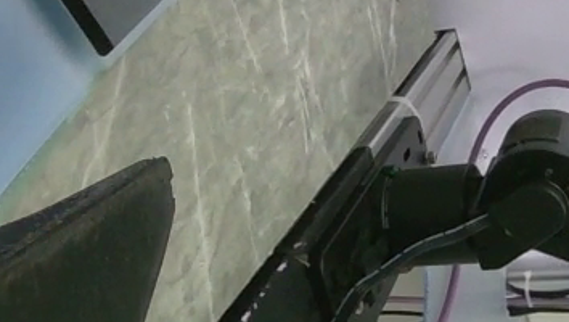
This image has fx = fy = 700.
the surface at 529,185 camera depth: 36.5cm
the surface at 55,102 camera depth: 22.5cm
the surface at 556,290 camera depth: 72.1cm
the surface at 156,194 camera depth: 14.7cm
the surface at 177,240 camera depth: 28.9cm
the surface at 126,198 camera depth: 13.0cm
